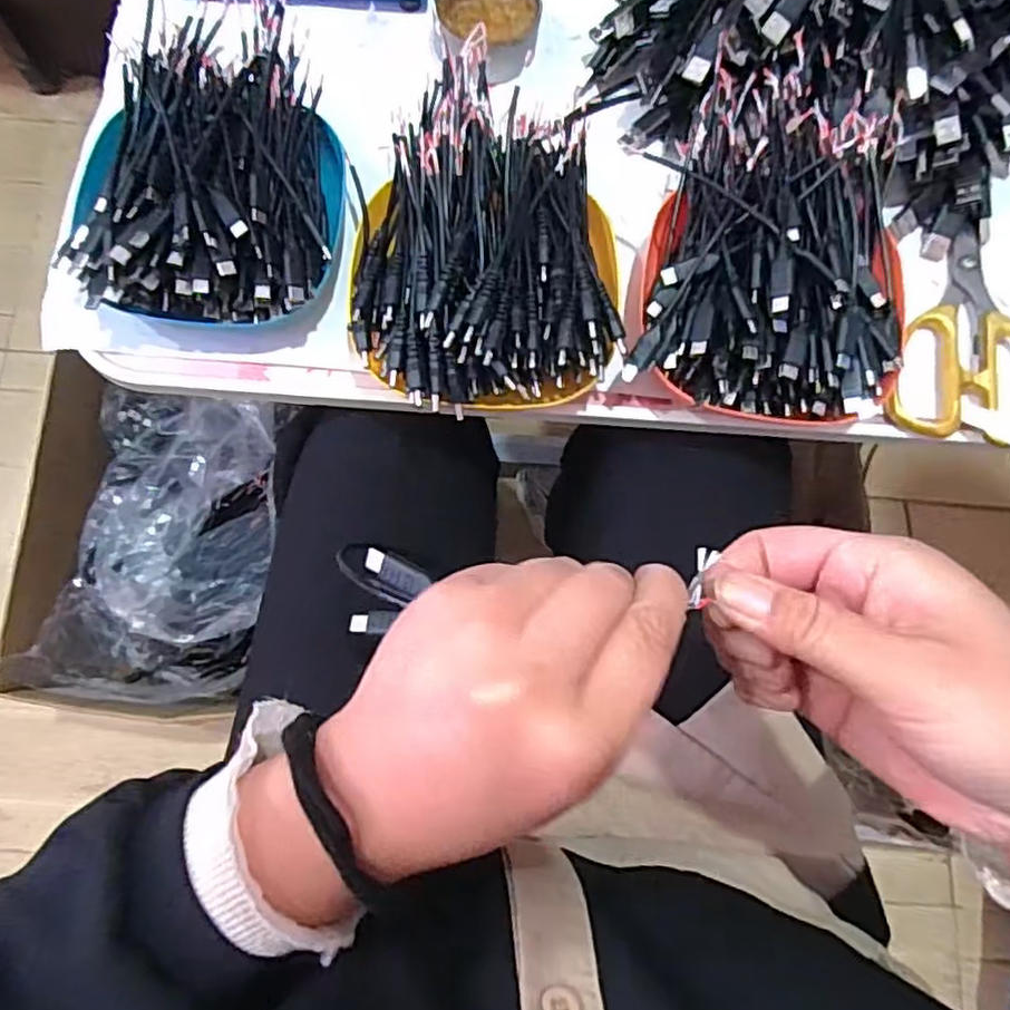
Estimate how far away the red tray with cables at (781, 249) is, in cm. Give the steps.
Edges: (764, 76), (764, 418)
Actual size ≈ 18.2 cm
Size in the image = 418 − 76 = 342 px
Focal length ≈ 720 px
Distance = focal length × actual size ÷ size in the image = 720 × 18.2 ÷ 342 = 38.3 cm
